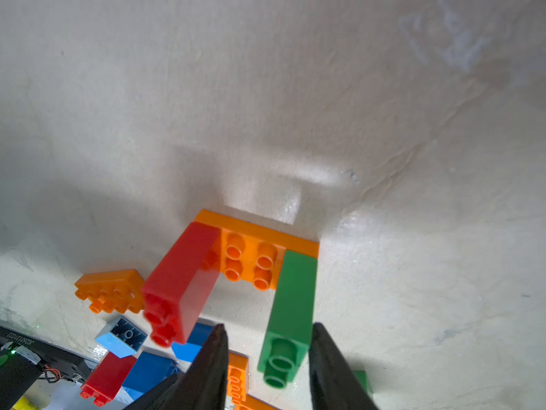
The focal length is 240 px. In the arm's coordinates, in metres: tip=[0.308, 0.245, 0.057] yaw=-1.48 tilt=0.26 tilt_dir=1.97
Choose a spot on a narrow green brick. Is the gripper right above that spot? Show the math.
Narrow green brick: at (287, 341)
Going straight down, the gripper lands at: (269, 341)
Error right in the image: about 0.008 m
Error up in the image: about 0.010 m
Image right, in the arm's axes = (cos(yaw), sin(yaw)) = (cos(-1.48), sin(-1.48)) = (0.091, -0.996)
Image up, in the arm's axes = (-sin(yaw), cos(yaw)) = (0.996, 0.091)
Move = error right * image right + error up * image up = 0.008 * (0.091, -0.996) + 0.010 * (0.996, 0.091) = (0.011, -0.007) m
Target = tip + move = (0.308, 0.245) + (0.011, -0.007) = (0.319, 0.238) m
Length of the move = sqrt(0.011^2 + (-0.007)^2) = 0.013 m
Lined up (within 0.02 m)? 0.013 < 0.02, so yes
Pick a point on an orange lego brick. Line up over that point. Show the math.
Orange lego brick: at (111, 289)
Going straight down, the gripper lands at: (269, 341)
Error right in the image: about -0.132 m
Error up in the image: about -0.047 m (measured parallel to the ground, though from here the point appears above the landing spot)
Image right, in the arm's axes = (cos(yaw), sin(yaw)) = (cos(-1.48), sin(-1.48)) = (0.091, -0.996)
Image up, in the arm's axes = (-sin(yaw), cos(yaw)) = (0.996, 0.091)
Move = error right * image right + error up * image up = -0.132 * (0.091, -0.996) + (-0.047) * (0.996, 0.091) = (-0.059, 0.127) m
Target = tip + move = (0.308, 0.245) + (-0.059, 0.127) = (0.249, 0.372) m
Length of the move = sqrt((-0.059)^2 + 0.127^2) = 0.140 m
Already lined up (within 0.02 m)? 0.140 >= 0.02, so no
